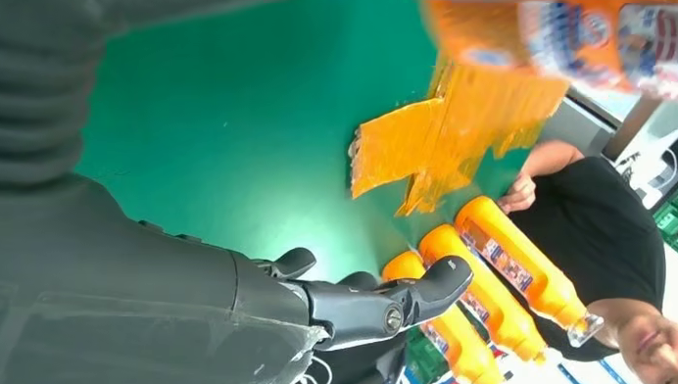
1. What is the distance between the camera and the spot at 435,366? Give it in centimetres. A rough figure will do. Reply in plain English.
Estimated at 271 cm.
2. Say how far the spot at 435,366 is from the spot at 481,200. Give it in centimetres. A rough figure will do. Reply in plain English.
Around 223 cm, point to point.
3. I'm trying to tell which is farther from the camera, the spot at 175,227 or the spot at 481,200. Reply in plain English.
My answer is the spot at 481,200.
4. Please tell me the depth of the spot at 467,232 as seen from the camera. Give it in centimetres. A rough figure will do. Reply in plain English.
That's 81 cm.
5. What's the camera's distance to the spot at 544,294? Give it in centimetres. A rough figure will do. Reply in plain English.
68 cm.
